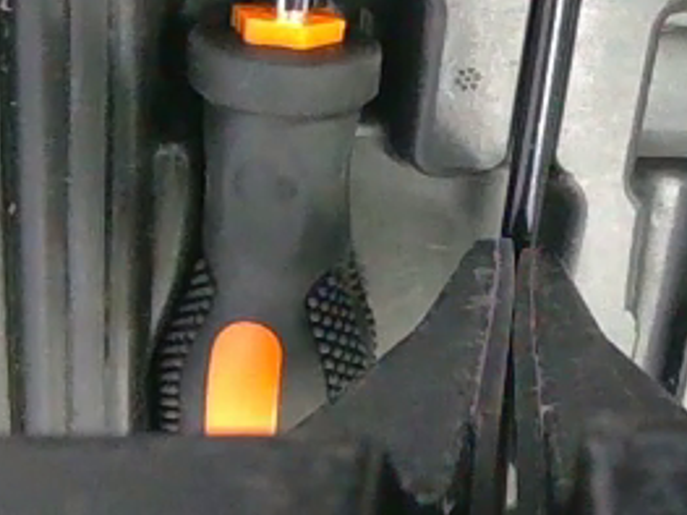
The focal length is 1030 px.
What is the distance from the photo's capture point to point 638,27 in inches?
5.48

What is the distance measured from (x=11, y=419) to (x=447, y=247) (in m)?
0.07

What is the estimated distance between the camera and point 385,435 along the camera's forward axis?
0.274 feet

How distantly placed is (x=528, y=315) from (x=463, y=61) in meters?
0.04

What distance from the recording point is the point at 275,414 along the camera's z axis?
0.15 m

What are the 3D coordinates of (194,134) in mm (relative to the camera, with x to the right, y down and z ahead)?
(-19, -16, 140)

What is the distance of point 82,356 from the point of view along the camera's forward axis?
0.14 meters

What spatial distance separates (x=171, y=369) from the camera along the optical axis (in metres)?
0.15

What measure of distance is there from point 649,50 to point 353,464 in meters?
0.12

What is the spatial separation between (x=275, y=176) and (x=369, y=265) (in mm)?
31

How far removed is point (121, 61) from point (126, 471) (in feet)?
0.32

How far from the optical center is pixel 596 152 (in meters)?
0.15

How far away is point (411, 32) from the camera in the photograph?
0.14 meters

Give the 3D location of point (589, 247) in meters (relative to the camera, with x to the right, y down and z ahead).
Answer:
(0.038, -0.001, 0.155)

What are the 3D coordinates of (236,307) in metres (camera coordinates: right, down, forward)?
(-0.014, 0.006, 0.144)

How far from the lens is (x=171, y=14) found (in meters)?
0.13

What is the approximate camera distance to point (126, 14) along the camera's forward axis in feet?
0.41

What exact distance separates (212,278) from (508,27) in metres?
0.05
